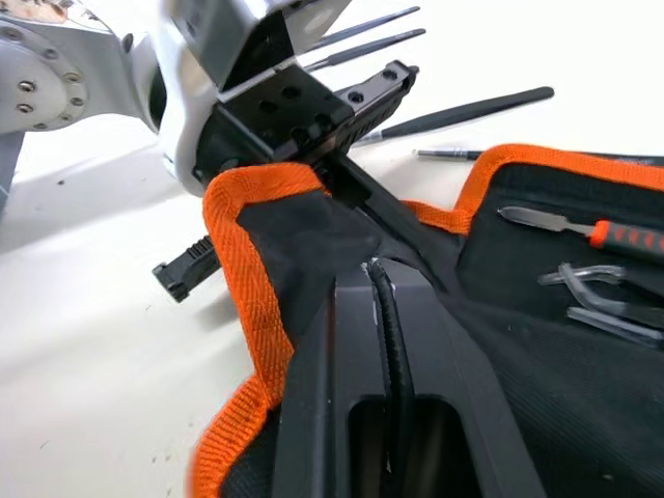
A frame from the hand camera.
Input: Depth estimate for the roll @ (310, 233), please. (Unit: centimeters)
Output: 12.1 centimeters
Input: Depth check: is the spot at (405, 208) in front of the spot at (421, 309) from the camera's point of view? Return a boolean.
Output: false
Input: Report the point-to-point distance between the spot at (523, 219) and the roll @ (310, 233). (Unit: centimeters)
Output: 8.9 centimeters
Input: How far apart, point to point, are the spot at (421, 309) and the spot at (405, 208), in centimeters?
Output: 8.2 centimeters
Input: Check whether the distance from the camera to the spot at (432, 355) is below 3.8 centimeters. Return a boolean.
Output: false
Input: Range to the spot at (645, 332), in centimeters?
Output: 12.1 centimeters
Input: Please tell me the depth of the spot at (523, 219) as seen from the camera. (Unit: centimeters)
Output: 15.9 centimeters
